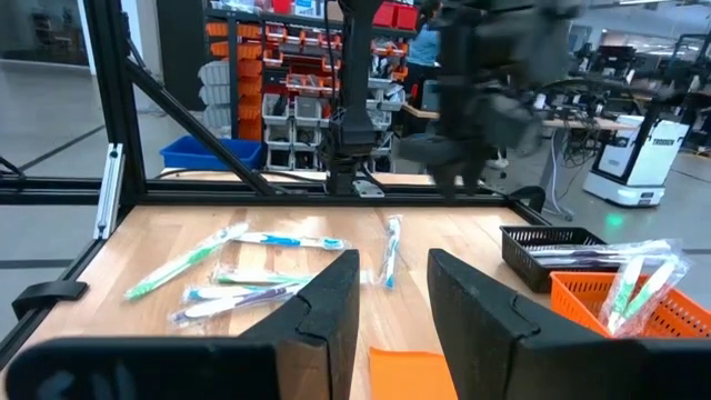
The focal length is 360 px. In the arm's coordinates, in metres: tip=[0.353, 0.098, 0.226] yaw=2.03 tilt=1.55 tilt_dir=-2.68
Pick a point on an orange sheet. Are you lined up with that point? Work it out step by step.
Orange sheet: pixel (411, 377)
Going straight down, the gripper lands: below the picture
Error right in the picture: about 0.053 m
Error up in the picture: about 0.161 m
Picture right, in the arm's axes = (cos(yaw), sin(yaw)) = (cos(2.03), sin(2.03)) = (-0.443, 0.896)
Picture up, in the arm's axes = (-sin(yaw), cos(yaw)) = (-0.896, -0.443)
Move = error right * picture right + error up * picture up = 0.053 * (-0.443, 0.896) + 0.161 * (-0.896, -0.443) = (-0.168, -0.024) m
Target = tip + move = (0.353, 0.098) + (-0.168, -0.024) = (0.185, 0.074) m
Length of the move = sqrt((-0.168)^2 + (-0.024)^2) = 0.170 m
Lined up (within 0.02 m)? 0.170 >= 0.02, so no
